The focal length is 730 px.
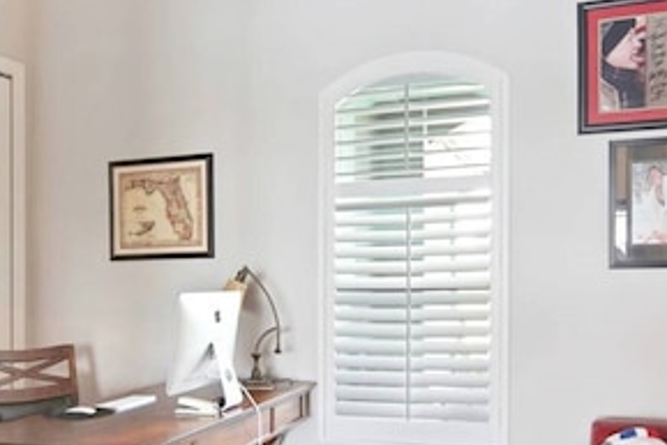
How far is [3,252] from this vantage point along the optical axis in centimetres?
401

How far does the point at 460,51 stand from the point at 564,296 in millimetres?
1207

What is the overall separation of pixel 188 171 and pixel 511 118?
166 centimetres

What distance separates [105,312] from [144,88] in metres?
1.24

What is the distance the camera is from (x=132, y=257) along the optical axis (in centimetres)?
395

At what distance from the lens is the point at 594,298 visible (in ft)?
10.4

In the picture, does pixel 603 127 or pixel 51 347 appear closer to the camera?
pixel 603 127

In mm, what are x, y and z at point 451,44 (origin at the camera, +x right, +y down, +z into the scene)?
(541, -816, 3435)

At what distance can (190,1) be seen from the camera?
3912mm

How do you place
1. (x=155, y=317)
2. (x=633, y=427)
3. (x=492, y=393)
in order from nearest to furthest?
1. (x=633, y=427)
2. (x=492, y=393)
3. (x=155, y=317)

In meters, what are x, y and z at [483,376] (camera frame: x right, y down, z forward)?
(0.68, 0.70, 3.29)

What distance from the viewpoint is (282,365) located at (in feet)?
11.8

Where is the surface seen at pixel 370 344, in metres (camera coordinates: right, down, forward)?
(0.17, 0.59, 3.47)

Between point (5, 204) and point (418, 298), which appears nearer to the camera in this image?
point (418, 298)

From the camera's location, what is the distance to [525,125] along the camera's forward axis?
331 centimetres

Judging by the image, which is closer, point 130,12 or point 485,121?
point 485,121

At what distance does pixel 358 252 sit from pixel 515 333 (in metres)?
0.82

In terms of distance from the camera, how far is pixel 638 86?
315cm

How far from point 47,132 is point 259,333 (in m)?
1.74

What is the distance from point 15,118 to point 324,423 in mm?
2436

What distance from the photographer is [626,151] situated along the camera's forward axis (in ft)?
10.3

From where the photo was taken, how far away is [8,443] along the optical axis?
2.23m

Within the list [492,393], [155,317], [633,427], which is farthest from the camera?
[155,317]
